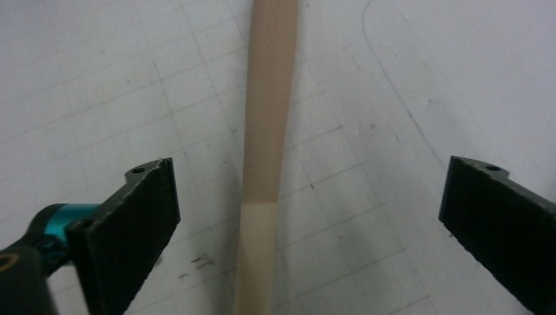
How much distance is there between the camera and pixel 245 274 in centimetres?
10.7

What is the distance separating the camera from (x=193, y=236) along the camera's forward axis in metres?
0.12

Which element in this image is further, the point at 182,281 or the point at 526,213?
the point at 182,281

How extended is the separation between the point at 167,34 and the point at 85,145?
6.9 centimetres

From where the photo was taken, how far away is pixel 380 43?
0.457 feet

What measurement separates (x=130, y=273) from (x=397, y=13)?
0.521ft

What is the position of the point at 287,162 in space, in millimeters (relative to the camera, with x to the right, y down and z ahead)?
(5, 2, 127)

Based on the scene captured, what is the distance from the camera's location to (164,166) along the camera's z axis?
3.39 inches

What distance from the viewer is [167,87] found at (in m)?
0.14

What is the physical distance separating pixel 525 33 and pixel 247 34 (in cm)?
13.5

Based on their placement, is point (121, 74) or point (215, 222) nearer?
point (215, 222)

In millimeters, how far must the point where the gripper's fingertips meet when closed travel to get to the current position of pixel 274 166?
11

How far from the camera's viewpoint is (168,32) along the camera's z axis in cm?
15.0

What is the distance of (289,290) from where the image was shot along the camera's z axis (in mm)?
112

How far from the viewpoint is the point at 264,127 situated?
11.5 centimetres

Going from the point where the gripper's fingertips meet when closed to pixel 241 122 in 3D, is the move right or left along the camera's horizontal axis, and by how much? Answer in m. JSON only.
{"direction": "left", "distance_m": 0.025}

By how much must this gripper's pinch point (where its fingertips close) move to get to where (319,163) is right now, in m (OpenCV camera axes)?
(0.010, -0.006, 0.013)

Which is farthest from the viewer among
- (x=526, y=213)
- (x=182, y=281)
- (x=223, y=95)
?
(x=223, y=95)

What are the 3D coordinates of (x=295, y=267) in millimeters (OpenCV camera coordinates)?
(8, 44, 114)

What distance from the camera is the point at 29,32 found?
6.12 inches

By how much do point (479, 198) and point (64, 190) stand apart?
6.38 inches

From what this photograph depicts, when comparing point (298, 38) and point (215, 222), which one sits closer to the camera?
point (215, 222)

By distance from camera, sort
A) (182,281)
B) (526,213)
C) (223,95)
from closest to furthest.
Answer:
1. (526,213)
2. (182,281)
3. (223,95)

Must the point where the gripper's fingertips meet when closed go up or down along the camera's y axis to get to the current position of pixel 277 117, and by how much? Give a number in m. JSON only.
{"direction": "up", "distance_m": 0.025}

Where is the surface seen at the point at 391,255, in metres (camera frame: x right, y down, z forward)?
(0.046, 0.039, 0.113)

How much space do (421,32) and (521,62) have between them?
46 millimetres

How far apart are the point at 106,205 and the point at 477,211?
0.10m
